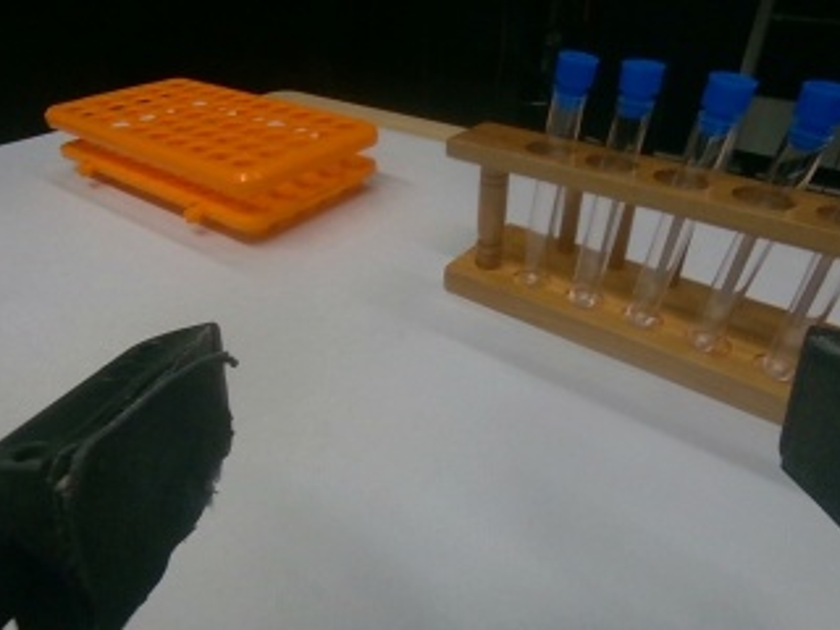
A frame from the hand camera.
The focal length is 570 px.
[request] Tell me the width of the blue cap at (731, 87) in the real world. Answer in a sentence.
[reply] The width across the blue cap at (731, 87) works out to 1.5 cm.
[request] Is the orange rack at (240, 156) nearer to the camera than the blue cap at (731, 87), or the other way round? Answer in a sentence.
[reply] Comparing how far the blue cap at (731, 87) and the orange rack at (240, 156) are from the camera, the nearer is the blue cap.
